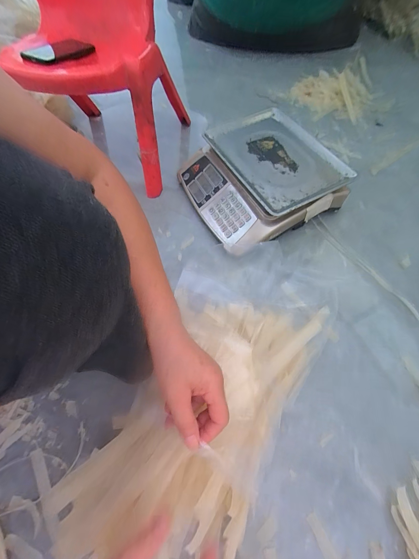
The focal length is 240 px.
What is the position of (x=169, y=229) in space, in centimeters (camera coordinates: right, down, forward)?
(-11.0, -13.5, 66.2)

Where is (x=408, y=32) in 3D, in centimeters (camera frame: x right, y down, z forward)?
(82.8, -102.7, 101.1)

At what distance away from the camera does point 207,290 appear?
482mm

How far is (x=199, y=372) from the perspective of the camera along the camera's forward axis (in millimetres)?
260

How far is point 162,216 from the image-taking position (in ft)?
2.264

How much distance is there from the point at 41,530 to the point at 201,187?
743 mm

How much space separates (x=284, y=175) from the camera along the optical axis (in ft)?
1.918

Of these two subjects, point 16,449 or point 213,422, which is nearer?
point 213,422

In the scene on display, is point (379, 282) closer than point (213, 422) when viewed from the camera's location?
No

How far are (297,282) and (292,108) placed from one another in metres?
0.740

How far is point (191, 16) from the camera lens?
1.120 meters

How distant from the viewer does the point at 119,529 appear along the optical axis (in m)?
0.263

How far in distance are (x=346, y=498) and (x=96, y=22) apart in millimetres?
1149

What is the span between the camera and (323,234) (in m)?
0.613

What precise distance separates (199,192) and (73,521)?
2.146 feet

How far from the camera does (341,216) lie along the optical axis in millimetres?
632

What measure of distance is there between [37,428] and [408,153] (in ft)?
3.863

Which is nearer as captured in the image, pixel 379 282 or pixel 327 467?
pixel 327 467

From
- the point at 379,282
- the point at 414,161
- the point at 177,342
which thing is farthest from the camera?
the point at 414,161

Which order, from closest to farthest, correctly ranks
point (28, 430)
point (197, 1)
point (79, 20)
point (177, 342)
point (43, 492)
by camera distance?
point (177, 342), point (43, 492), point (28, 430), point (79, 20), point (197, 1)

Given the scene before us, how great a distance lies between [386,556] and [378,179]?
79.5cm

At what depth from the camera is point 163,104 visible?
2.604 feet

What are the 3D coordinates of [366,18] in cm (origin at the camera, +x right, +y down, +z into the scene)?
(76.2, -126.7, 117.8)
